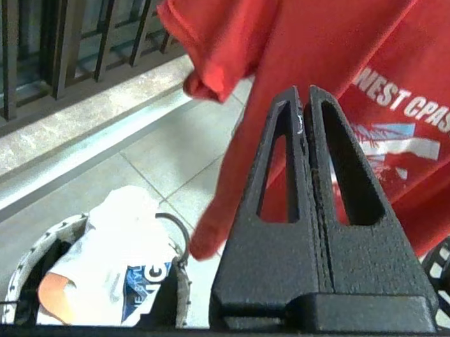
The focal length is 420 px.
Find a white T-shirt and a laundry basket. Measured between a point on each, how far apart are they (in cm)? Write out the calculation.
White T-shirt: pixel (123, 258), depth ≈ 88.8 cm
Laundry basket: pixel (41, 255), depth ≈ 89.2 cm
Difference in the image plane ≈ 18.2 cm
Depth difference = 89.2 - 88.8 = 0.4 cm
Distance = sqrt(difference in the image plane^2 + depth difference^2) = sqrt(18.2^2 + 0.4^2) = 18.2 cm
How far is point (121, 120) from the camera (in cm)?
134.7
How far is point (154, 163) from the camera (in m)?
1.46
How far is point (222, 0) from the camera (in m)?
0.40
